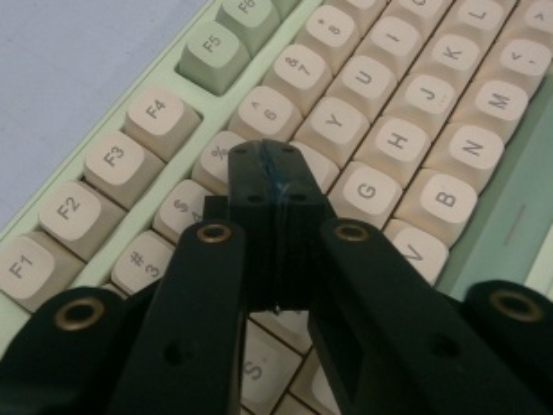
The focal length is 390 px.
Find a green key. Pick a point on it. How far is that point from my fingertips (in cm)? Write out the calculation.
Where the fingertips would meet: at (258, 182), depth: about 10.8 cm
Green key: at (216, 60), depth: about 12.2 cm
Ahead = object depth - fingertip depth = 12.2 - 10.8 = 1.4 cm
Right of the fingertips: about -1.2 cm
Down from the fingertips: about -3.9 cm
Total distance = sqrt(ahead^2 + right^2 + down^2) = sqrt(1.4^2 + (-1.2)^2 + (-3.9)^2) = 4.3 cm
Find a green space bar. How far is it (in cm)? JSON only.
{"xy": [496, 250], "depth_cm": 10.2}
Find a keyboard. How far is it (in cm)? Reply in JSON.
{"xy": [435, 87], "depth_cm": 12.0}
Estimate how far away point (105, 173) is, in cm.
11.0
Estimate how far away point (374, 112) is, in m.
0.121
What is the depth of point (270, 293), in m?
0.090
